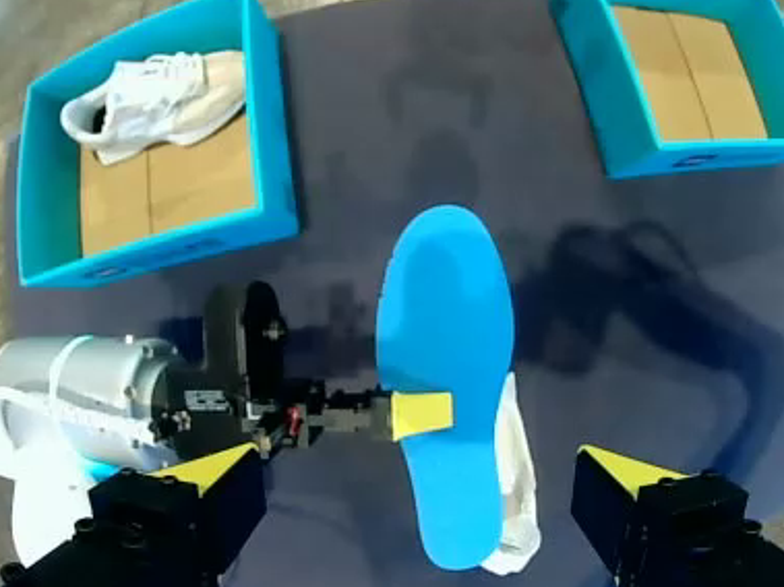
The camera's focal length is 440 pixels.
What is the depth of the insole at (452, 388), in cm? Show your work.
True size ≈ 7.4 cm
Endpoints: (385, 388), (501, 388)
Apparent size = 501 - 385 = 116 px
Distance = focal length * true size / apparent size = 440 * 7.4 / 116 = 28.1 cm
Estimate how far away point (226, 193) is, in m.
0.521
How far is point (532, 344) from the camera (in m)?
0.534
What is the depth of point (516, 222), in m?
0.532
